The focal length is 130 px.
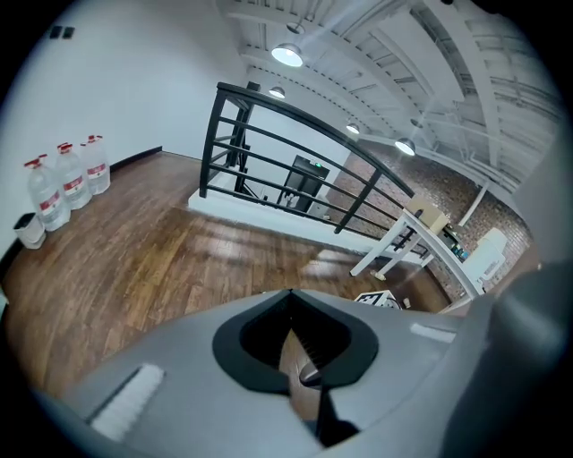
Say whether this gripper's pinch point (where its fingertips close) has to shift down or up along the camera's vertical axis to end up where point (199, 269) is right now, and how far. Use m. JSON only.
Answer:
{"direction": "down", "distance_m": 0.213}

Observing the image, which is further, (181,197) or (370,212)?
(370,212)

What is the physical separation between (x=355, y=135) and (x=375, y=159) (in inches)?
242.81

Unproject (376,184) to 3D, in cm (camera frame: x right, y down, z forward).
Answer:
(329.3, -148.1, 437.6)

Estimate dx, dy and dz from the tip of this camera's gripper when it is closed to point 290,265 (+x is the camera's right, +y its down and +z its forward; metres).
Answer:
(0.016, 0.264, 0.918)

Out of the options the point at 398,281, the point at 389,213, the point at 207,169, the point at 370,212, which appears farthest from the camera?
the point at 370,212

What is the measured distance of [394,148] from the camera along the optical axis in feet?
12.383

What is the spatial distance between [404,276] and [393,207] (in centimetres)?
288.3

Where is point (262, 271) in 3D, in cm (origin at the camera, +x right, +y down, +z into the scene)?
(-16.7, 31.9, 88.0)

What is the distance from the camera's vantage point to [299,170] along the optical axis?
3.404ft

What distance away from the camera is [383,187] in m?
4.056

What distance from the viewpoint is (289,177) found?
261.85 inches

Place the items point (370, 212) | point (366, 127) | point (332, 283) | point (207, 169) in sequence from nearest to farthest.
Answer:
point (207, 169) < point (332, 283) < point (370, 212) < point (366, 127)

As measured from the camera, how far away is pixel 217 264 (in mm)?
777

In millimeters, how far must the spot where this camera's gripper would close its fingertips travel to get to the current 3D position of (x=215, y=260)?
845

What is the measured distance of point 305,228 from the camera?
1359mm

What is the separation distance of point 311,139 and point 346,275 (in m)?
5.708

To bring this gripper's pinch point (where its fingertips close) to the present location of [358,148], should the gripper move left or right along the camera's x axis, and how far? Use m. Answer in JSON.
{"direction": "right", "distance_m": 0.578}

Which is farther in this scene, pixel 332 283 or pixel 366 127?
pixel 366 127

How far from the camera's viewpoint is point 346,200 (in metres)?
5.709

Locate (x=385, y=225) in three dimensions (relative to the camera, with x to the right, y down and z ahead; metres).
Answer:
(3.059, 0.040, 3.689)

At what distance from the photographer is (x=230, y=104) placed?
11.668 ft

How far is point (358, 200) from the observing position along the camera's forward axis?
1288 mm

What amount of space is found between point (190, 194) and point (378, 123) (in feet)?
19.688

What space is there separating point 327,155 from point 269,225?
579.4 centimetres

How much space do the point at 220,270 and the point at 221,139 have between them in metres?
1.121

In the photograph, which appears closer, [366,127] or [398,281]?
[398,281]
